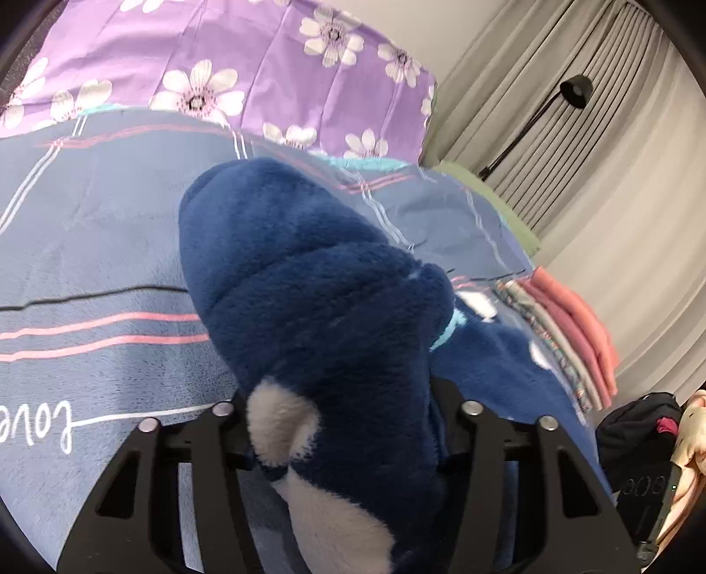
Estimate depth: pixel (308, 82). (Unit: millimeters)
630
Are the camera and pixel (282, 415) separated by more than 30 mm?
yes
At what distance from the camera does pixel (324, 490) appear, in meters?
0.061
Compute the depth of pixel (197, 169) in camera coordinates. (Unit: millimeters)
260
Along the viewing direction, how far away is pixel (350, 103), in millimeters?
744
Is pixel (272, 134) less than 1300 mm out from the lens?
yes
